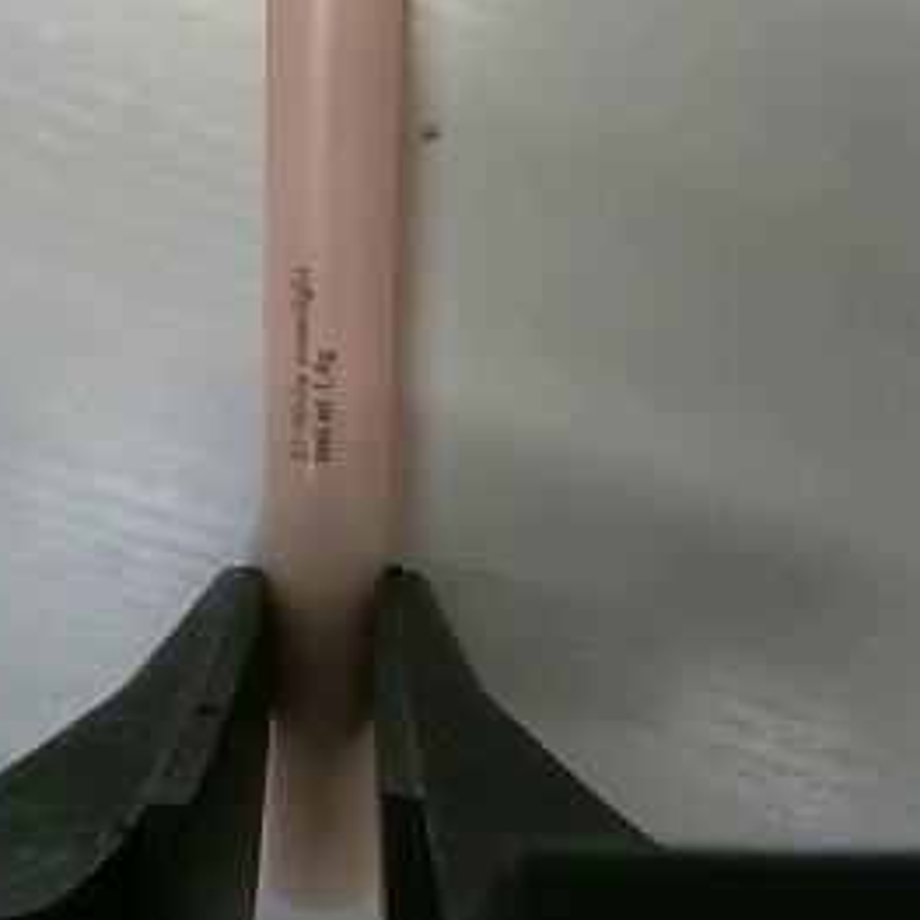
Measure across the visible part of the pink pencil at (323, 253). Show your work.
Actual span ≈ 1.3 cm
Edge pixels: (268, 253), (394, 253)
Span in the image = 394 - 268 = 126 px
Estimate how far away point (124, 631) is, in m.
0.156
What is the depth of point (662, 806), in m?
0.155
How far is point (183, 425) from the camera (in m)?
0.149
